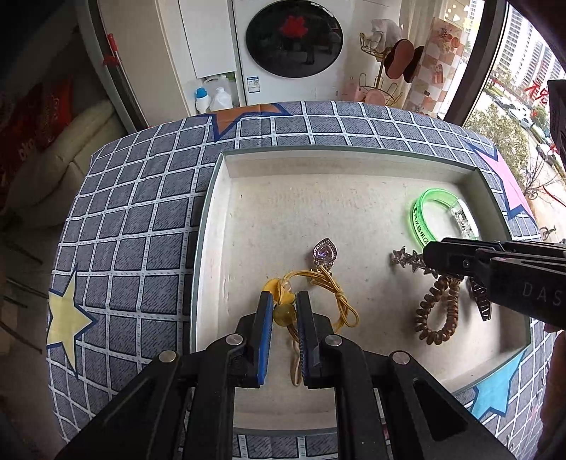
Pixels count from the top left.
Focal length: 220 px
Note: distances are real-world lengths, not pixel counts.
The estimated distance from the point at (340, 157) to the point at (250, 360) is 17.7 centimeters.
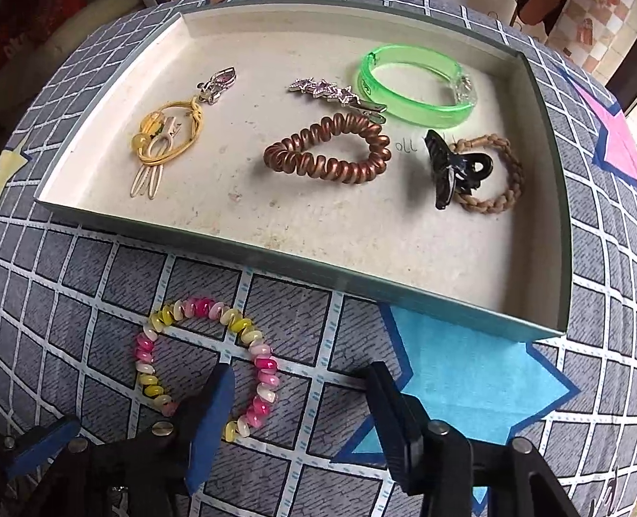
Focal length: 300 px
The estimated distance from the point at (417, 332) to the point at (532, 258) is 7.4 centimeters.
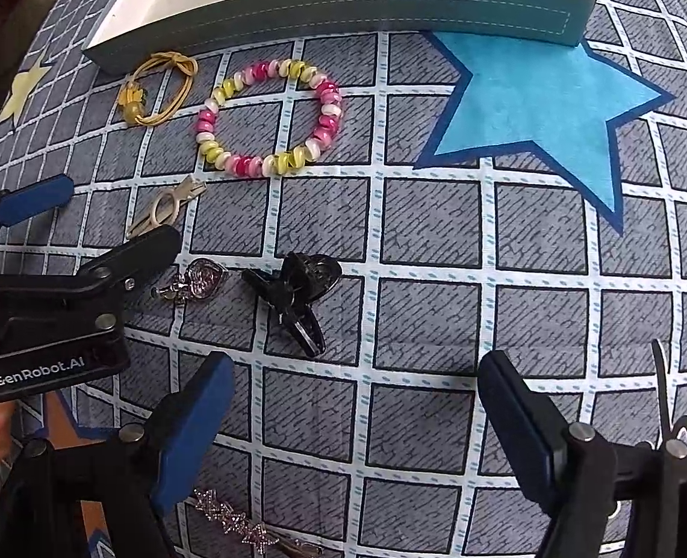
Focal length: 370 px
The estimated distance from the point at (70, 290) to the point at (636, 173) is 21.8 centimeters.
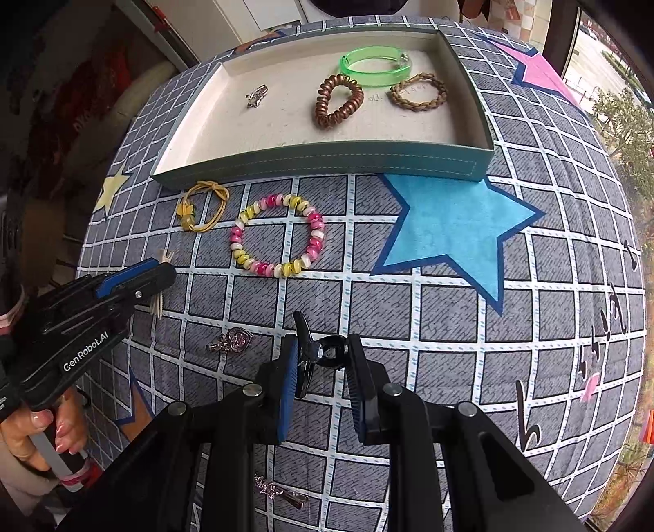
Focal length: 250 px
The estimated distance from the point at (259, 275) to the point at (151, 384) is 15.6 centimeters.
